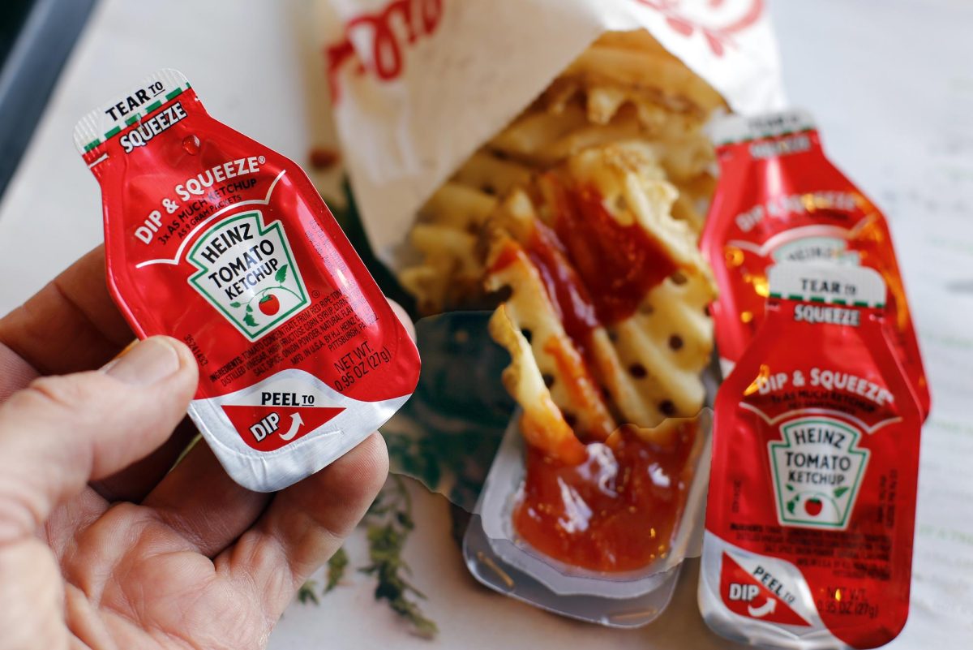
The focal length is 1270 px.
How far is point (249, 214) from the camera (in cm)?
26.9
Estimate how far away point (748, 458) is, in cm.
30.4
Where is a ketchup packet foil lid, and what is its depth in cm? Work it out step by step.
Position in the image: (243, 283)
Opposite edges: (121, 96), (349, 446)
Size in the image = sqrt((349 - 121)**2 + (446 - 96)**2) = 418 px
Real size ~ 8.8 cm
Distance = focal length * real size / size in the image = 1270 * 8.8 / 418 = 26.7 cm
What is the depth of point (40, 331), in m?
0.301
